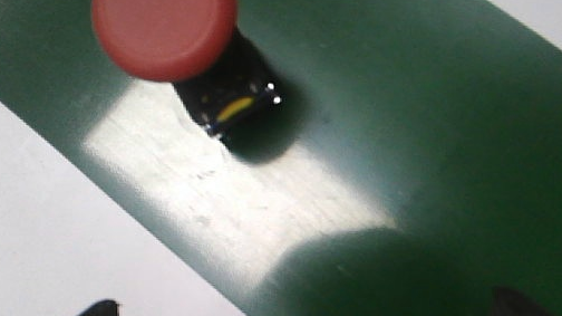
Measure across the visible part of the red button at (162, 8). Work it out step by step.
True span ≈ 3.4 cm
Opposite edges: (91, 8), (235, 8)
Span in pixels = 235 − 91 = 144 px
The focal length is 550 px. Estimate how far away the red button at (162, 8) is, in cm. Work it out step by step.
Depth = focal length × true span / span in pixels = 550 × 3.4 / 144 = 13.0 cm
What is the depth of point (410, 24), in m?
0.21
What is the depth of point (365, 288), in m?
0.20
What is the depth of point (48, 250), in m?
0.28
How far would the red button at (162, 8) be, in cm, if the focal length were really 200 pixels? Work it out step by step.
Depth = focal length × true span / span in pixels = 200 × 3.4 / 144 = 4.7 cm
